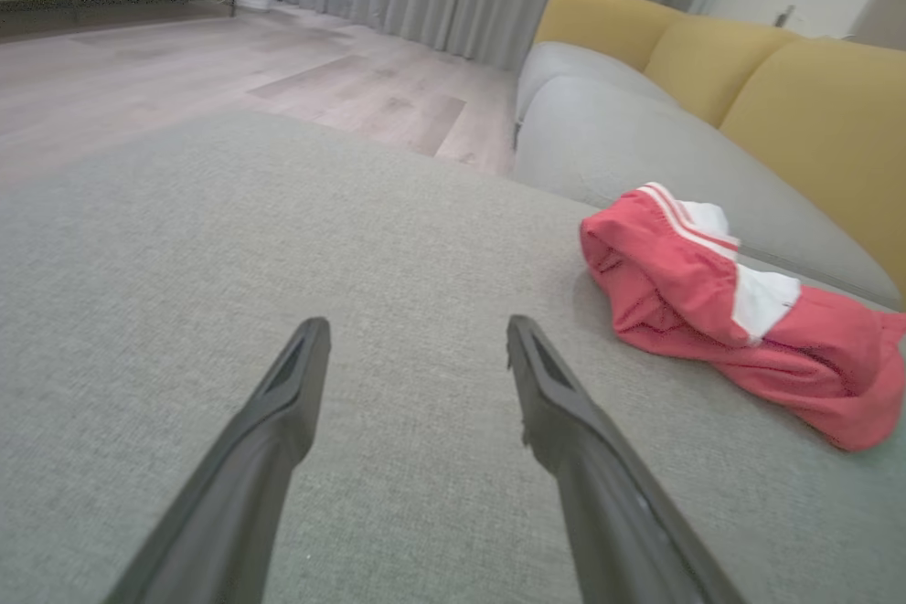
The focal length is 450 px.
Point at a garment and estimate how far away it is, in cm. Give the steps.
Position in the image: (653, 293)
Edges: (580, 229), (904, 390)
Size in pixels = sqrt((904 - 580)**2 + (390 - 229)**2) = 362 px
Physical size ~ 21.9 cm
Depth = focal length * physical size / size in pixels = 450 * 21.9 / 362 = 27.2 cm
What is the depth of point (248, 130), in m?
0.425
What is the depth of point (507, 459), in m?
0.197
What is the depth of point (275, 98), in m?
1.652
